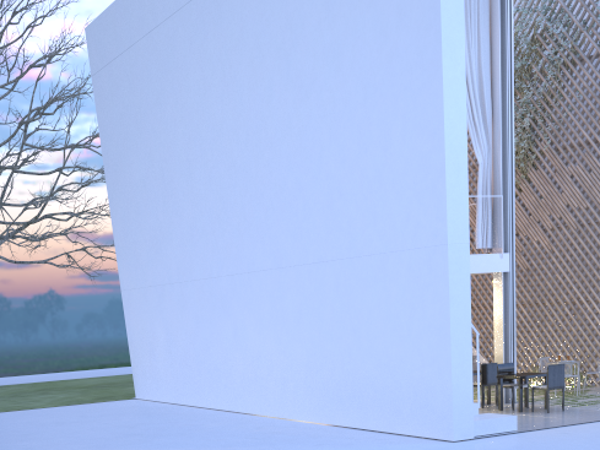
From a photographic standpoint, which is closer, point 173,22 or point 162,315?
point 173,22

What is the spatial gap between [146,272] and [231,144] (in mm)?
3075

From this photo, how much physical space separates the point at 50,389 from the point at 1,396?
4.02ft

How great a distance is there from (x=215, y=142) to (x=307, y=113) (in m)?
1.98

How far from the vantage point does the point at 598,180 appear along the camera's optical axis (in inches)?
463

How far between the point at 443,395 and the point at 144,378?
702 centimetres

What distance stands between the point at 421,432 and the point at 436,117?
2182 mm

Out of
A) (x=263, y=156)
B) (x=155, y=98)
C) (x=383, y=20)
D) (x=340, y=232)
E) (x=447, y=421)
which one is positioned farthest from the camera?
(x=155, y=98)

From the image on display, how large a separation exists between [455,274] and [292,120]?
2630mm

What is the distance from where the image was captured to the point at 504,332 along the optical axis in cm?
1042

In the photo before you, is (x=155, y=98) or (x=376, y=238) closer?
(x=376, y=238)

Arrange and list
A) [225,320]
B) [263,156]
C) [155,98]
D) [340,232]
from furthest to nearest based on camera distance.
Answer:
1. [155,98]
2. [225,320]
3. [263,156]
4. [340,232]

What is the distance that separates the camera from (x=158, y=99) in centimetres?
1273

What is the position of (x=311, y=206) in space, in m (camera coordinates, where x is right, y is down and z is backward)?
(0.10, -0.14, -9.68)

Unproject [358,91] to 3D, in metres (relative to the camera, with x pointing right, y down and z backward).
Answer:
(0.46, -0.93, -8.91)

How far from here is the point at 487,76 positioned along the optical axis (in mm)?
10556

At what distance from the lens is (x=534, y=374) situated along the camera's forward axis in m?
9.55

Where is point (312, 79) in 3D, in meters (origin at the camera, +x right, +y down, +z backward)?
(0.12, -1.07, -9.57)

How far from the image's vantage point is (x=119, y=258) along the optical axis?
1449 cm

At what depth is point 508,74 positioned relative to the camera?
10530 millimetres

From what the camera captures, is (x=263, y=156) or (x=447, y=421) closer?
(x=447, y=421)

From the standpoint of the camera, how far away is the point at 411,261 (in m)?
8.25

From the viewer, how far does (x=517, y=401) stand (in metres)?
10.5
